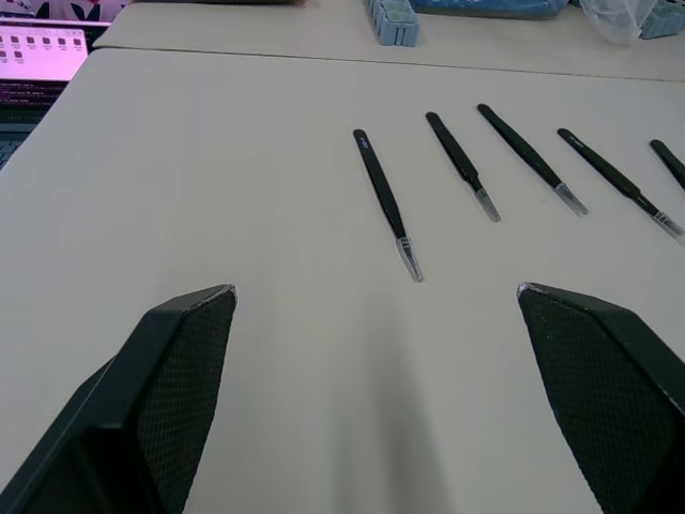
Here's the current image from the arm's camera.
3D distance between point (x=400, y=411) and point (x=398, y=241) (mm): 86
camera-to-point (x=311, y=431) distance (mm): 144
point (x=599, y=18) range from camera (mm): 423
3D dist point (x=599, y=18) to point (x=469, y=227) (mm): 361
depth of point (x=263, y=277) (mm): 189
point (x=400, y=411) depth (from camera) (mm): 151
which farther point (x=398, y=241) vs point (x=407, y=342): point (x=398, y=241)
